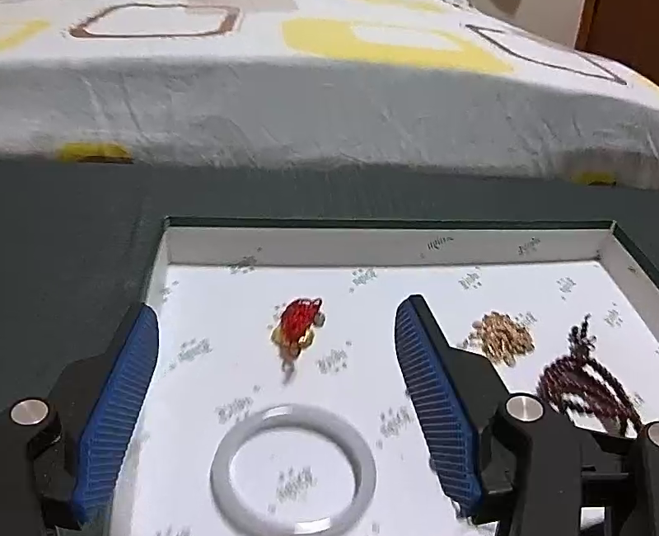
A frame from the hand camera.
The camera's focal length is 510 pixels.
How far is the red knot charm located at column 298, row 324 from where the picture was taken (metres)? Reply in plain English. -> The red knot charm located at column 298, row 324 is at a depth of 0.262 m.
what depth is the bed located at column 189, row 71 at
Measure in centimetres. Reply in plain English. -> The bed located at column 189, row 71 has a depth from the camera of 44.1 cm.
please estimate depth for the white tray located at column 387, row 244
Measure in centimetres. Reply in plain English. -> In camera coordinates, the white tray located at column 387, row 244 has a depth of 32.1 cm.
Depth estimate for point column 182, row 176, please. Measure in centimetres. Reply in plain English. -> In this image, the depth of point column 182, row 176 is roughly 43.0 cm.
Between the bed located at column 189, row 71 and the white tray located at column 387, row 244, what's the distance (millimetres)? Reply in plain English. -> The white tray located at column 387, row 244 lies at a distance from the bed located at column 189, row 71 of about 268 mm.
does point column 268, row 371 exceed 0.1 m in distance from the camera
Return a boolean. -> true
